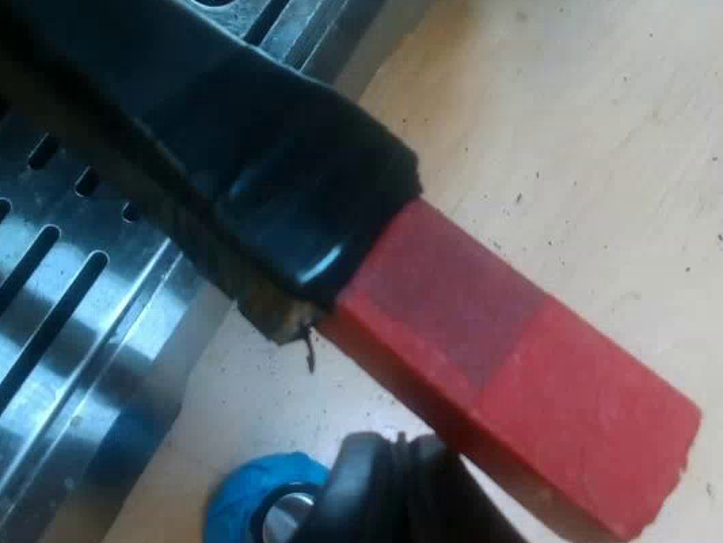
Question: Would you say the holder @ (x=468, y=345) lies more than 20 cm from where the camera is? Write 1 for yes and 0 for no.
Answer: 0

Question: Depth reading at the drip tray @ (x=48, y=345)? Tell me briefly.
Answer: Depth: 23.4 cm.

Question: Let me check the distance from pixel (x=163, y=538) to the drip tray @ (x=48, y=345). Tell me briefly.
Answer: Roughly 7.9 cm in a straight line.

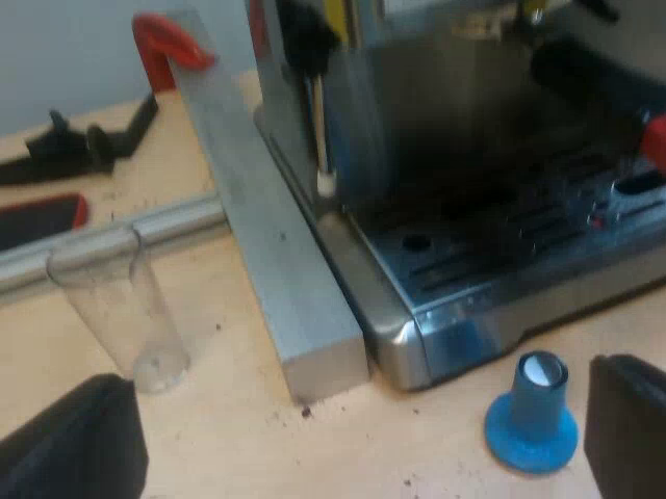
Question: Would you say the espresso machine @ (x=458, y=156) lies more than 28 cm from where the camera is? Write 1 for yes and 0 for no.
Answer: 1

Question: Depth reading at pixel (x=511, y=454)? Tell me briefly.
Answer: Depth: 34.6 cm.

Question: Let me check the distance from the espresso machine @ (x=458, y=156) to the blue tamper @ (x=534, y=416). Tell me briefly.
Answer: Roughly 20.9 cm in a straight line.

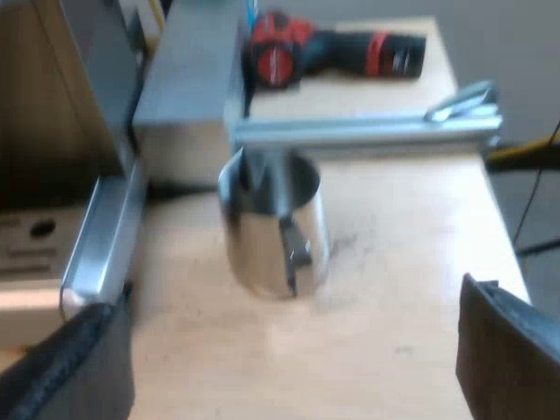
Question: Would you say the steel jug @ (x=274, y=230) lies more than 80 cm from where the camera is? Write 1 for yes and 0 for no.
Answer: 0

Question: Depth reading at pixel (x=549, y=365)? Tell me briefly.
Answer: Depth: 7.9 cm.

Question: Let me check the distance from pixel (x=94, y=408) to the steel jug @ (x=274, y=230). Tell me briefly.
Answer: Roughly 28.4 cm in a straight line.

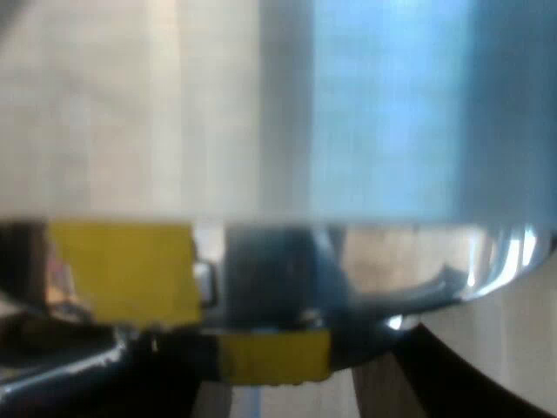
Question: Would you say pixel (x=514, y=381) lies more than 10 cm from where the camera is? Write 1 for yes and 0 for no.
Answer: 1

